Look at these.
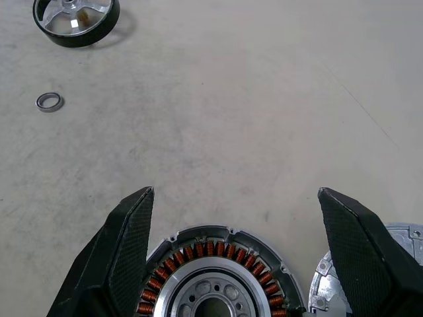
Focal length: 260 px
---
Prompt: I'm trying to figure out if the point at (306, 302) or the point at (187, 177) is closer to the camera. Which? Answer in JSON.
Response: {"answer": "point at (306, 302)"}

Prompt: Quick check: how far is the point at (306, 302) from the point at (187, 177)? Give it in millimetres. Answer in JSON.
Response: {"answer_mm": 98}

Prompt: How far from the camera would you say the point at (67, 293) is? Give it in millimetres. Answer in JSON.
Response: {"answer_mm": 60}

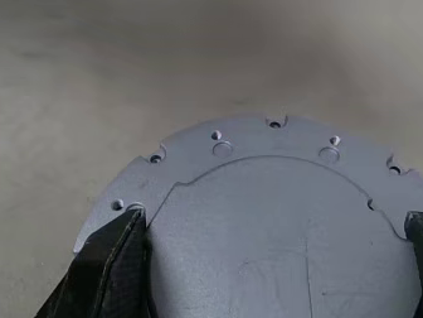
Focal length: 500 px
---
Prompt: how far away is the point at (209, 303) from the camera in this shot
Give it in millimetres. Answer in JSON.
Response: {"answer_mm": 94}

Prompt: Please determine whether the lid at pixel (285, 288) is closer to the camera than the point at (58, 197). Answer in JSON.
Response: {"answer": true}

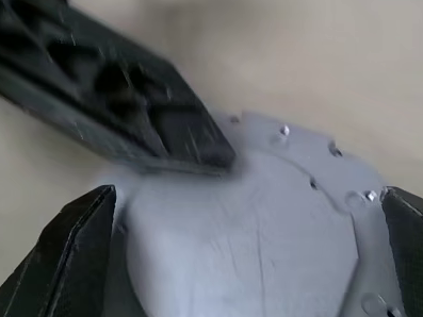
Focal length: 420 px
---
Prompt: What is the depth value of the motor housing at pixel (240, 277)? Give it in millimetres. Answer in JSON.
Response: {"answer_mm": 90}

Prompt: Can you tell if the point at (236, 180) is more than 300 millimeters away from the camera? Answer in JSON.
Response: {"answer": false}

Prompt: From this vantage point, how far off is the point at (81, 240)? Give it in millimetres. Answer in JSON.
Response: {"answer_mm": 80}

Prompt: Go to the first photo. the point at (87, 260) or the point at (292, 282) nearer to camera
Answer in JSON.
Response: {"answer": "point at (87, 260)"}

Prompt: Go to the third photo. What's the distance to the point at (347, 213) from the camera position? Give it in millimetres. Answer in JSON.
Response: {"answer_mm": 99}

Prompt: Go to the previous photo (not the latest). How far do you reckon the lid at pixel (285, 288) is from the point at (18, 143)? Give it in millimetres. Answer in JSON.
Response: {"answer_mm": 86}

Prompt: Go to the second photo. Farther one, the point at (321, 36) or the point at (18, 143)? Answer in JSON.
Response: {"answer": "point at (321, 36)"}

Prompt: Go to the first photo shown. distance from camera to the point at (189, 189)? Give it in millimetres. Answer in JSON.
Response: {"answer_mm": 172}

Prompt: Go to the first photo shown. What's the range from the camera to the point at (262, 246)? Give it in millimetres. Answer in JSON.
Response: {"answer_mm": 136}

